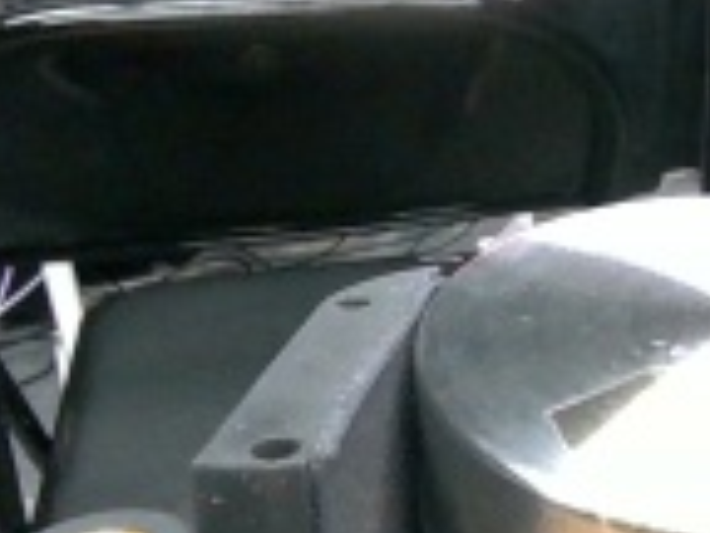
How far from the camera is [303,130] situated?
0.708m

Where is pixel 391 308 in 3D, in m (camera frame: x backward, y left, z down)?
(-0.095, -0.003, 0.004)

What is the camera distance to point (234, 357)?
1071mm

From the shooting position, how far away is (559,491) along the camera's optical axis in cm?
6.7

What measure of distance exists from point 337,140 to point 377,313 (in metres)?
0.623

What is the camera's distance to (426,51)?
655 mm

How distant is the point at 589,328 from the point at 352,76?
60.1 centimetres

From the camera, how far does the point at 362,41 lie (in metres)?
0.653

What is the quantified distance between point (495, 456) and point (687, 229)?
38 millimetres

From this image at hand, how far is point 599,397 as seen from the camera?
75 millimetres

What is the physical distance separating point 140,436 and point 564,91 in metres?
0.494

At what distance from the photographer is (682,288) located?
3.39 inches

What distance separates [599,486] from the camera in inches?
2.61

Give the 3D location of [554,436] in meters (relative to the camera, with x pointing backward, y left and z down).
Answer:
(-0.071, -0.013, 0.012)

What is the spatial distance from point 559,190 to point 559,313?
2.165ft

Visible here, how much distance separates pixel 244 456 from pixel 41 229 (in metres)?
0.728

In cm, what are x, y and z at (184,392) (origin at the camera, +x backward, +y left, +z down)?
(-102.3, 14.5, 11.3)

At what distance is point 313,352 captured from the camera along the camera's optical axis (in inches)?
3.46
